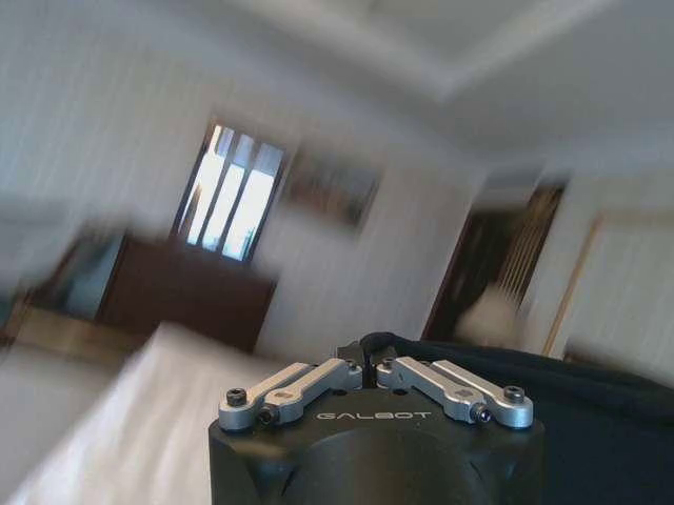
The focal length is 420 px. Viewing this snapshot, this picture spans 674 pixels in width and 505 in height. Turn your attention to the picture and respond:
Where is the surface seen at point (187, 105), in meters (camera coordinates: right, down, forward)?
(-1.178, -1.183, 3.237)

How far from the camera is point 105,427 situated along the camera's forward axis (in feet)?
3.623

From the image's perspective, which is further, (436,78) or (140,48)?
(140,48)

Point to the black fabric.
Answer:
[528, 374]

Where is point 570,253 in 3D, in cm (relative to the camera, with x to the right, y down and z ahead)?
(142.4, -2.3, 253.9)

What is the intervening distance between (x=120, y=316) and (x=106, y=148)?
1282 mm

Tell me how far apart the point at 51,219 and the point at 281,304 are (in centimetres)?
184.9

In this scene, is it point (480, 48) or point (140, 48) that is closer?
point (480, 48)

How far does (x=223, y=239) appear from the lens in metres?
3.368

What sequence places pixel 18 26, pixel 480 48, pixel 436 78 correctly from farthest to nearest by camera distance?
pixel 18 26
pixel 436 78
pixel 480 48

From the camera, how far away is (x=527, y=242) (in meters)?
2.909

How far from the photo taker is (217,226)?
3.350 metres

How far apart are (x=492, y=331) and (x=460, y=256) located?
4.094 feet

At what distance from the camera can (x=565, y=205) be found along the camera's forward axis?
107.03 inches

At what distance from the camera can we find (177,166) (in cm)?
325.2

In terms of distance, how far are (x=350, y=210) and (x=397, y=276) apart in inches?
29.02

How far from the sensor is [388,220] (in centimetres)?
371.8

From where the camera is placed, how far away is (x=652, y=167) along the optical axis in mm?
2210
